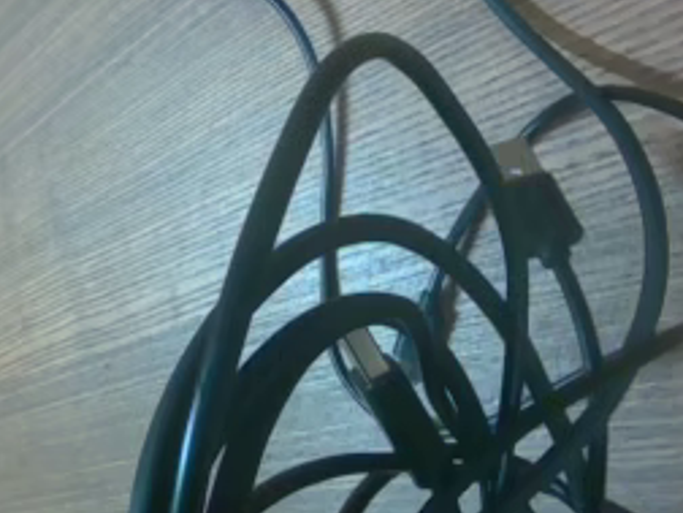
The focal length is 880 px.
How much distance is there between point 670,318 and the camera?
0.218 m

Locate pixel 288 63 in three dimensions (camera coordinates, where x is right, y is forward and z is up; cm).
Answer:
(-1.8, 28.5, 6.1)

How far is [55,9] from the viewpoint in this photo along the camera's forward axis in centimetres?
36.1

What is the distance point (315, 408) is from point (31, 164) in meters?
0.183

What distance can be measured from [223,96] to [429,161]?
86mm

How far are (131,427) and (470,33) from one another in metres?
0.194

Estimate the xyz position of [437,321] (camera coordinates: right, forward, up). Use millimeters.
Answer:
(25, 252, -18)

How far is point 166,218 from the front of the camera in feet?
1.057

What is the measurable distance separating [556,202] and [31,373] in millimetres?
254

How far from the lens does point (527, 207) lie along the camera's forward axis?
22.7 cm

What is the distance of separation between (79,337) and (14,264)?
59 millimetres

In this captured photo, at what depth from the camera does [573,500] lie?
8.79 inches

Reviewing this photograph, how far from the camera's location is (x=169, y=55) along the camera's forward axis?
31.9 centimetres

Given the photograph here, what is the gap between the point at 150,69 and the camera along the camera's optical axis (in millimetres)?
326

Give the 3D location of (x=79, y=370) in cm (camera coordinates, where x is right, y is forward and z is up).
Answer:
(-11.0, 35.6, -4.8)

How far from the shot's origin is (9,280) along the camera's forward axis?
0.389 meters

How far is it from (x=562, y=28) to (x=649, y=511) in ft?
0.390

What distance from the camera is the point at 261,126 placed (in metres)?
0.293
